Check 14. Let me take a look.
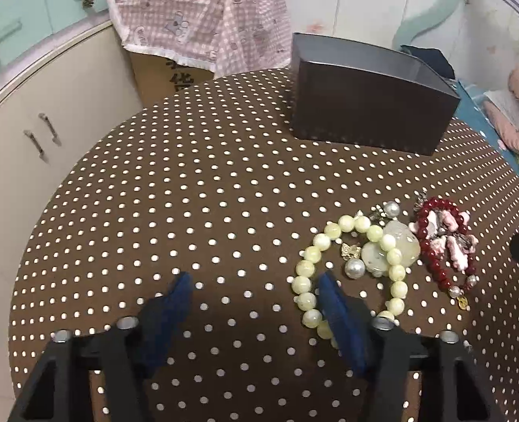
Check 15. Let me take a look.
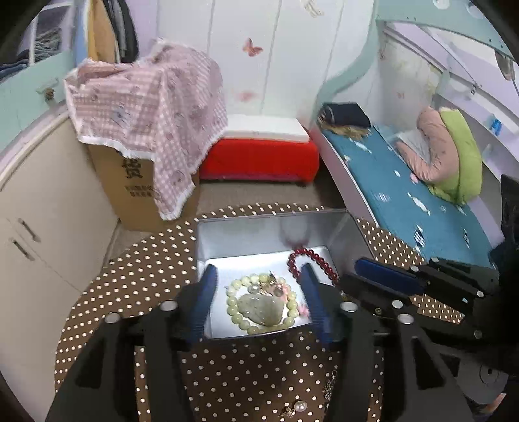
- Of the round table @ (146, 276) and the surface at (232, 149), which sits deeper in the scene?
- the surface at (232, 149)
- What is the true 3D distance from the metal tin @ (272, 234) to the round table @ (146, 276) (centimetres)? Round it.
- 14 cm
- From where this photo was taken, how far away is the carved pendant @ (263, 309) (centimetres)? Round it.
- 17 cm
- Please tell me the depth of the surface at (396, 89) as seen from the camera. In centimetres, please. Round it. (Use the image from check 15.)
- 110 cm
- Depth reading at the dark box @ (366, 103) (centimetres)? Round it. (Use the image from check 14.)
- 16 cm
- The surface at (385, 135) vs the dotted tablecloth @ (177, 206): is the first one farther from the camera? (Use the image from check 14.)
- yes
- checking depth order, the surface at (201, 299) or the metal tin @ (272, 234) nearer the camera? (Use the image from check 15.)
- the surface at (201, 299)
